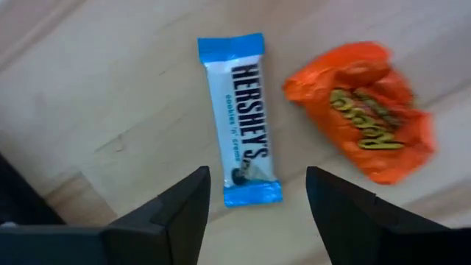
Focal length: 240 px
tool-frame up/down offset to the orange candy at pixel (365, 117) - up by 23 mm
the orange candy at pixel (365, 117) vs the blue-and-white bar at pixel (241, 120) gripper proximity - the blue-and-white bar
